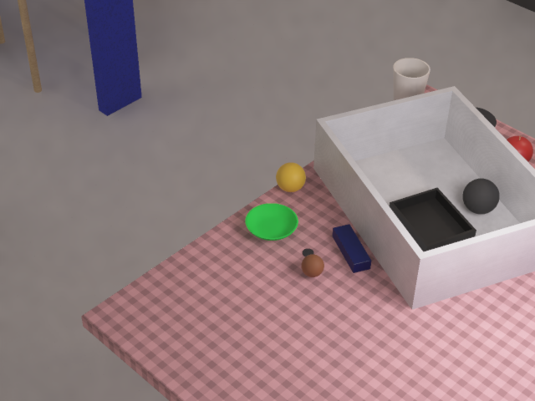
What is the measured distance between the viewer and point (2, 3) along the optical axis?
3899 mm

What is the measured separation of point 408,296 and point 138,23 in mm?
2480

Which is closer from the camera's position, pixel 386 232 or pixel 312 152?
pixel 386 232

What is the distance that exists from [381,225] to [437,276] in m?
0.13

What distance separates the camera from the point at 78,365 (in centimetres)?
250.7

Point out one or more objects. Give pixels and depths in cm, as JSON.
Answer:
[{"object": "ball", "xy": [481, 196], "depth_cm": 172.6}, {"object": "bowl", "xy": [272, 221], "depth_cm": 174.7}]

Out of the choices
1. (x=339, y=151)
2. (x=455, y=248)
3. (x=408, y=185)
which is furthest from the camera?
(x=408, y=185)

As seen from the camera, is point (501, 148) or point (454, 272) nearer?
point (454, 272)

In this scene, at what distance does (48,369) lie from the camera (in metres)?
2.50

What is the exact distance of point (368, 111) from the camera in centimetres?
181.3

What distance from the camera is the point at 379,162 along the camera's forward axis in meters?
1.88

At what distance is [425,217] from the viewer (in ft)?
5.77

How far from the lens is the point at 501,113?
3370 mm

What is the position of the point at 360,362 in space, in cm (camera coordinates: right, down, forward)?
(14.8, 25.8, 150.9)

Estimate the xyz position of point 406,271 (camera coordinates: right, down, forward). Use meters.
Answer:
(0.231, 0.117, 1.576)

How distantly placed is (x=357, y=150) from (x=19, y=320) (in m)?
1.22

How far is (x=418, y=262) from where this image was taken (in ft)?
5.00

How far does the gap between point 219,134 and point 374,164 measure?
4.724 feet
